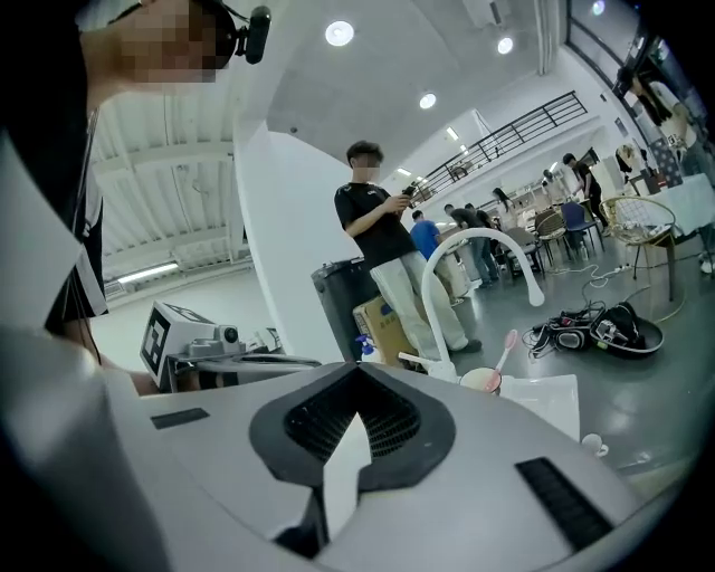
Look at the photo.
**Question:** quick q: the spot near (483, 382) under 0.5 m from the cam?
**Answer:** Yes

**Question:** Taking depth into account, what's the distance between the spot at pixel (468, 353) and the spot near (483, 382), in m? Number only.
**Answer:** 1.12

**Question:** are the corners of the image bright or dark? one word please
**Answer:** dark

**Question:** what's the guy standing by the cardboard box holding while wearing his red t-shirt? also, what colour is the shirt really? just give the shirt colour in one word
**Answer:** black

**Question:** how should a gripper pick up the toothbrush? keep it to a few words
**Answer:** grip the handle, not the bristles

